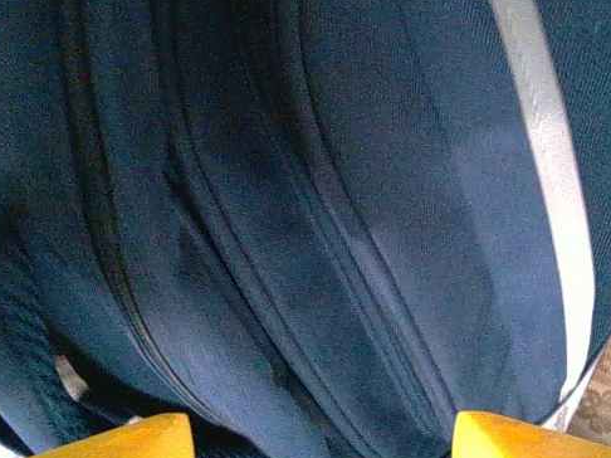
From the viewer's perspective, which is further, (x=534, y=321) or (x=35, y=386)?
(x=534, y=321)

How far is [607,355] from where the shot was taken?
2.413 feet

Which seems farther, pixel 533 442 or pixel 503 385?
pixel 503 385

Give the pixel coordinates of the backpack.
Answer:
(323, 203)

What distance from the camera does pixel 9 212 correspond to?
0.117 m

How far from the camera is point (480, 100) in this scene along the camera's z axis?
134 millimetres

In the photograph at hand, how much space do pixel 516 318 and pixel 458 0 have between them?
10.6cm

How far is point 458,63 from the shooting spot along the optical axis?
0.426 ft

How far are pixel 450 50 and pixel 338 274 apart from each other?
0.067m

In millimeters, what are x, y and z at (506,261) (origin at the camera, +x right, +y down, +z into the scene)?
(65, 10, 158)

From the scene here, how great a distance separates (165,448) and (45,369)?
6.1 centimetres

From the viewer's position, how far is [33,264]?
4.71 inches

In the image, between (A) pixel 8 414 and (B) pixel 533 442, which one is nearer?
(B) pixel 533 442

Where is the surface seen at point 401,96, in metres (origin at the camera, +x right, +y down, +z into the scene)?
(0.025, -0.034, 0.129)

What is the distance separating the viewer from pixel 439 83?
0.131 m

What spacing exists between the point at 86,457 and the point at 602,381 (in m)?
0.837

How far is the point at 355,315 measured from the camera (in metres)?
0.148

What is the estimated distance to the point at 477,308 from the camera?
161 mm
